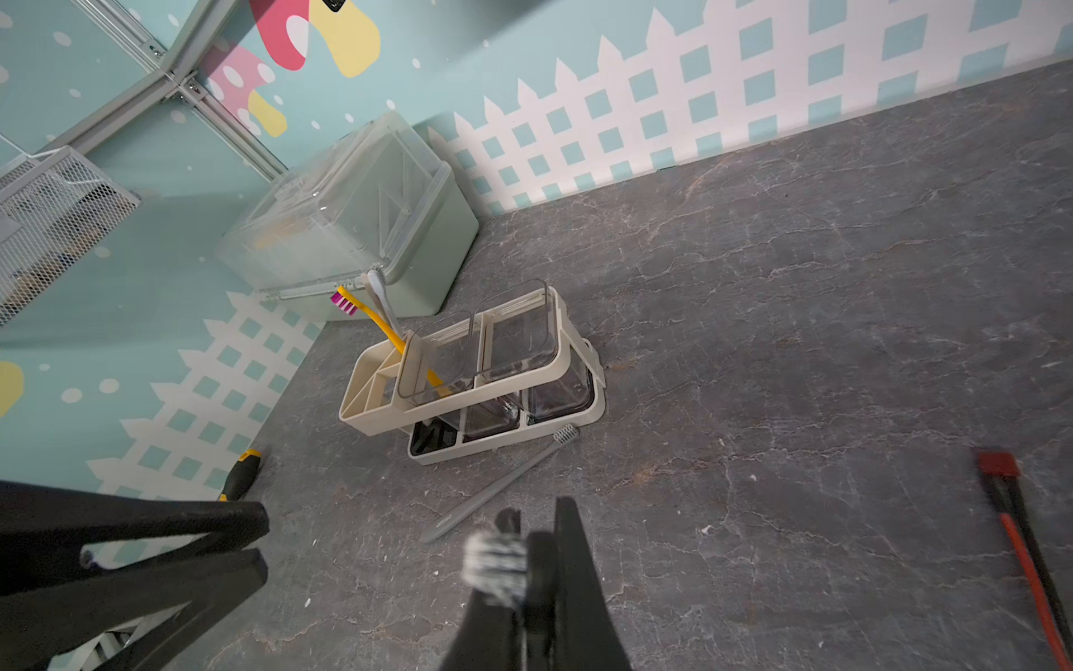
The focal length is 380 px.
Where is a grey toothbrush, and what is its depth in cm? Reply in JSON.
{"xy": [564, 434], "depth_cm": 34.6}
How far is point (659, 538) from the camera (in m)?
0.28
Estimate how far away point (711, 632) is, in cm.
23.4
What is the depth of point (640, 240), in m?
0.46
